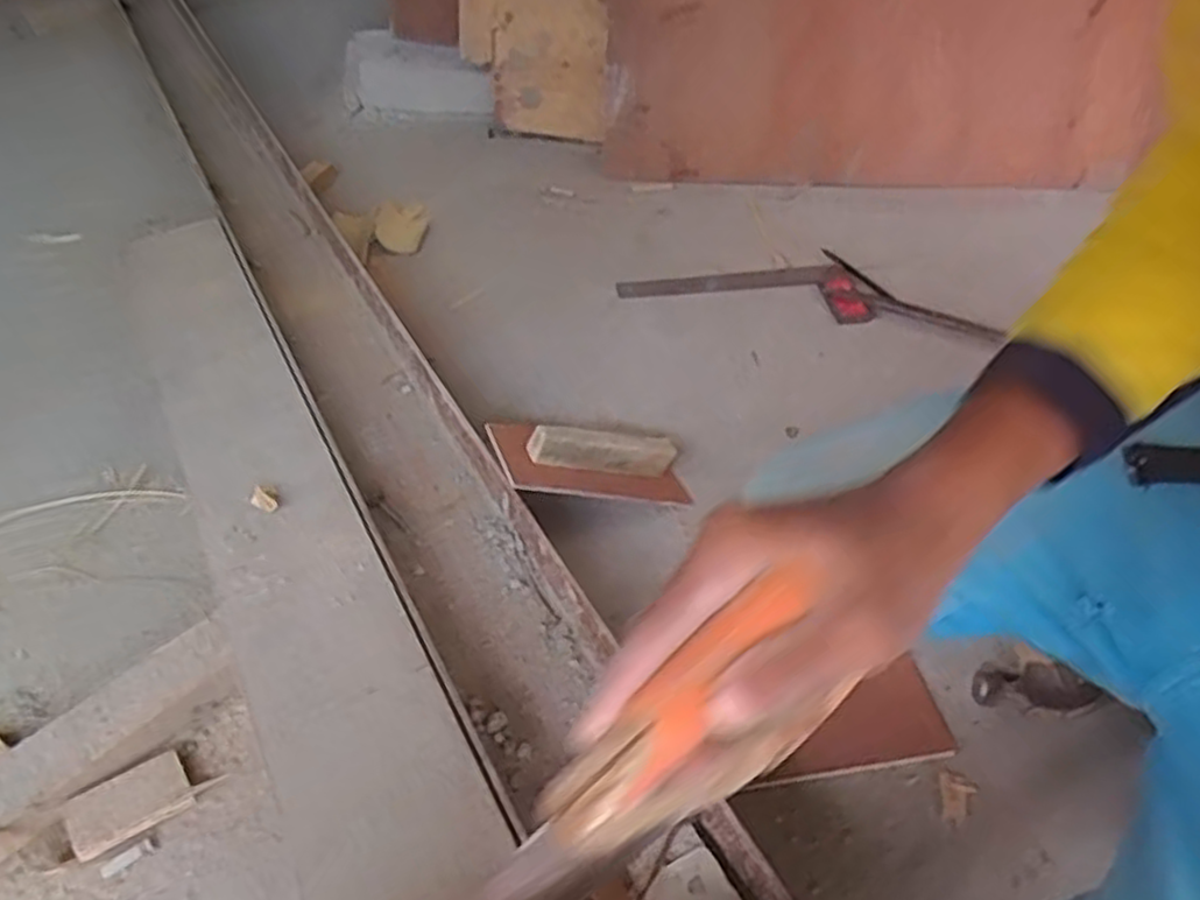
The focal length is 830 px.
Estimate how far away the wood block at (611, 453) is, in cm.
75.0
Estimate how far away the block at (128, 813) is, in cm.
57.6
